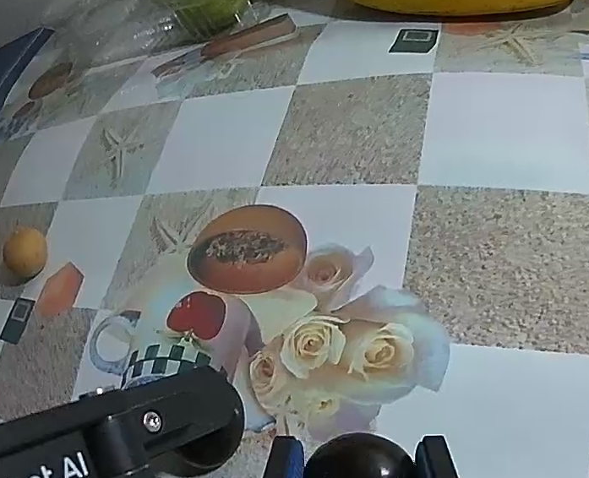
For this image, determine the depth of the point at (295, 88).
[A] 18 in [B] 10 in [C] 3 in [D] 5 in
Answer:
B
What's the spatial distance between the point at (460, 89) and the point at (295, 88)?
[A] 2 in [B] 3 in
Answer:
B
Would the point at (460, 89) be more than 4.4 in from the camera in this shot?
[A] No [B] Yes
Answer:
B
